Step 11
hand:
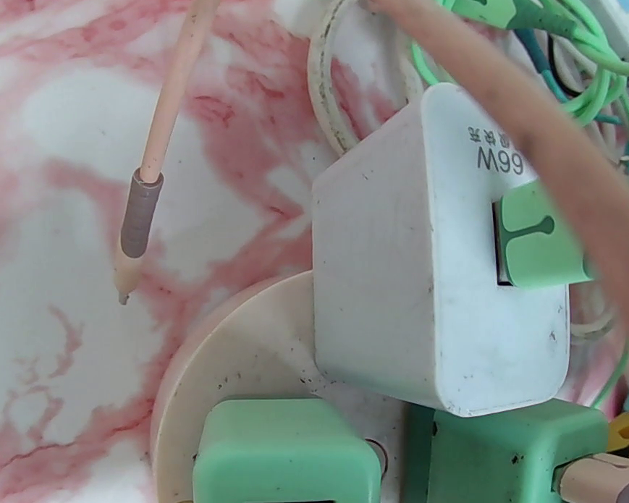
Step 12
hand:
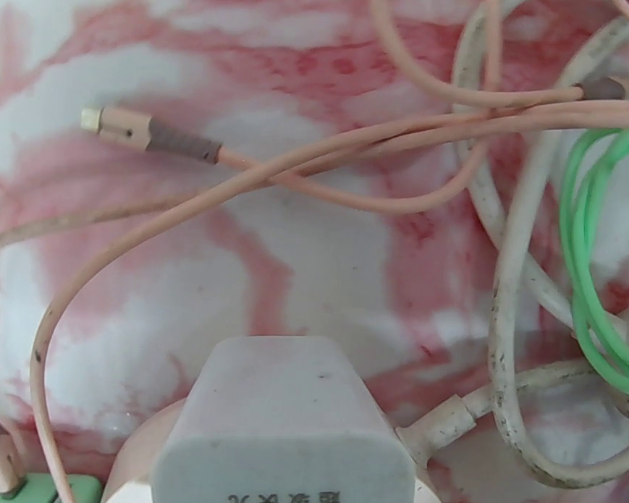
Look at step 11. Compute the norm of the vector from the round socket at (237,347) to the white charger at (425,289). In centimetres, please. approx. 4.8 centimetres
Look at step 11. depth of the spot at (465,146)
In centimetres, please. approx. 7.8 centimetres
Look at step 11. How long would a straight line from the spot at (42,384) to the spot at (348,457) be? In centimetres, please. approx. 9.5 centimetres
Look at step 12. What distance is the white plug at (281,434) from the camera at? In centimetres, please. approx. 4.7 centimetres
